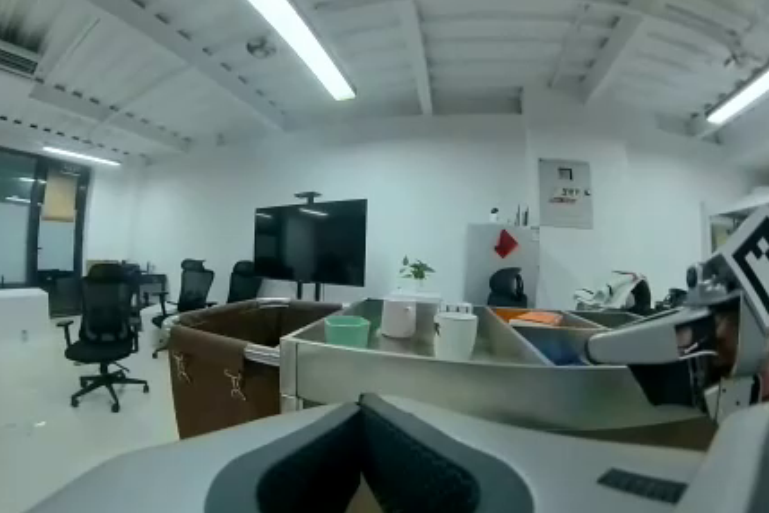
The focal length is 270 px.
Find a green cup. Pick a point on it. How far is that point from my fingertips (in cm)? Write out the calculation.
Where the fingertips would meet: pixel (375, 389), depth ≈ 11.0 cm
Green cup: pixel (348, 330), depth ≈ 39.3 cm
Forward = object depth - fingertip depth = 39.3 - 11.0 = 28.3 cm
Right of the fingertips ≈ -2.1 cm
Down from the fingertips ≈ 4.4 cm
Distance = sqrt(forward^2 + right^2 + down^2) = sqrt(28.3^2 + (-2.1)^2 + 4.4^2) = 28.7 cm
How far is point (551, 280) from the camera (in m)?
1.930
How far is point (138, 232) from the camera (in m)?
3.988
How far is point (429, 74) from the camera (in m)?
2.102
